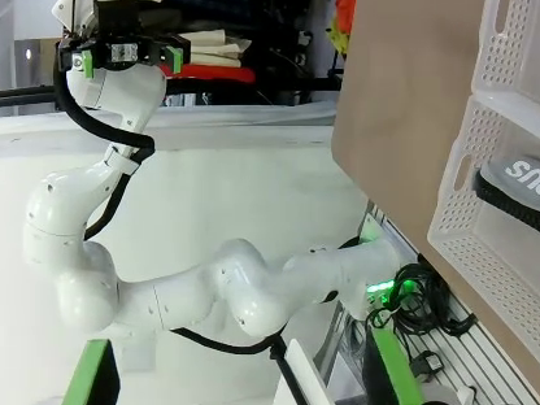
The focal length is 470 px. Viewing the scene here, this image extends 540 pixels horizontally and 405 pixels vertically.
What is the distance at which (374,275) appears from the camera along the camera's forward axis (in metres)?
0.998

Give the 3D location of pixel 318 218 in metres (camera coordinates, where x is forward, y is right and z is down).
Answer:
(2.208, 0.229, 0.076)

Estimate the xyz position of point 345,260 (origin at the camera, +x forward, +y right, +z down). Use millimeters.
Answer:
(996, 163, 123)

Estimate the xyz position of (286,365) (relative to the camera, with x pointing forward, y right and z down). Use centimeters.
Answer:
(139.6, 5.5, 50.0)

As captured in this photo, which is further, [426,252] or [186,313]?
[186,313]

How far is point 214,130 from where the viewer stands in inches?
78.90

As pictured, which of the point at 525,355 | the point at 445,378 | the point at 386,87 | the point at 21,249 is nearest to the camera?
the point at 525,355

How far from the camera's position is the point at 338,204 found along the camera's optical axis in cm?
220.6

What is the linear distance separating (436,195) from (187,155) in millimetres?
1259

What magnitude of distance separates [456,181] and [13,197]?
5.417 ft

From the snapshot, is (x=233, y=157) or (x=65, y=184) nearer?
(x=65, y=184)

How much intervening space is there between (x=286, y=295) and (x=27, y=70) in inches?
211.10

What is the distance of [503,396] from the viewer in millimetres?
724

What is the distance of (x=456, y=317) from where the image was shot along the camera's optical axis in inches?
33.73

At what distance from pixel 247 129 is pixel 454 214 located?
156.0 cm

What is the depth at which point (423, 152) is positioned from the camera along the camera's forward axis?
73.4 centimetres

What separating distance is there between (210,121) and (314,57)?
1.101 meters

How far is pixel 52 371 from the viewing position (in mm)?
2210

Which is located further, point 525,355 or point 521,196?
point 525,355

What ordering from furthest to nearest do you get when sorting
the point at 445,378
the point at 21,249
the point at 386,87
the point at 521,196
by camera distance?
the point at 21,249 → the point at 445,378 → the point at 386,87 → the point at 521,196

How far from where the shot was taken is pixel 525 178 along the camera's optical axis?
49.0 cm

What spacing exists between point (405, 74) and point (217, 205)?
4.359 ft

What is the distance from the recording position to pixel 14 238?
1750 mm
